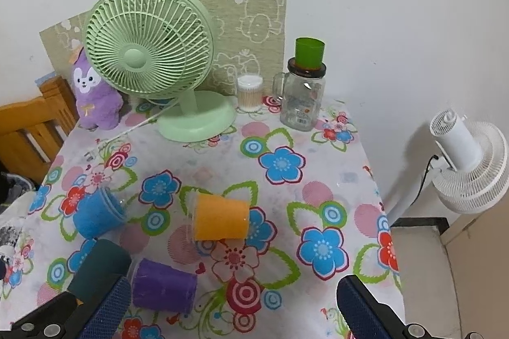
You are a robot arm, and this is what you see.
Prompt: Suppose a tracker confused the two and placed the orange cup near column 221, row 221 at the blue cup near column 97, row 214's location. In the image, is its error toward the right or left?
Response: Left

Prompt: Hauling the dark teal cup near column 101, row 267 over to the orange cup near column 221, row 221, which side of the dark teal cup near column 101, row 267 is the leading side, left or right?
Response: Right

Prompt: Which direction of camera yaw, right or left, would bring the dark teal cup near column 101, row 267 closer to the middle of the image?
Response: Left

